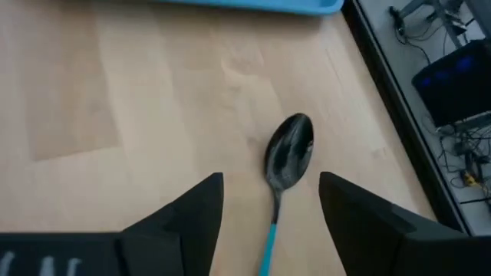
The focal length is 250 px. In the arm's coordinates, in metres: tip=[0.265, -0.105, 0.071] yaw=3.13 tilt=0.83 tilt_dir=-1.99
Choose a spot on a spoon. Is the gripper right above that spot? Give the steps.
Spoon: at (289, 150)
Going straight down, the gripper lands at: (218, 204)
Offset right in the picture ≈ 0.049 m
Offset up in the picture ≈ 0.040 m
Picture right, in the arm's axes = (cos(yaw), sin(yaw)) = (cos(3.13), sin(3.13)) = (-1.000, 0.012)
Picture up, in the arm's axes = (-sin(yaw), cos(yaw)) = (-0.012, -1.000)
Move = offset right × picture right + offset up × picture up = 0.049 × (-1.000, 0.012) + 0.040 × (-0.012, -1.000) = (-0.049, -0.039) m
Goal = tip + move = (0.265, -0.105) + (-0.049, -0.039) = (0.216, -0.144) m
Distance to move = √((-0.049)² + (-0.039)²) = 0.063 m
Lined up (within 0.02 m)? 0.063 ≥ 0.02, so no
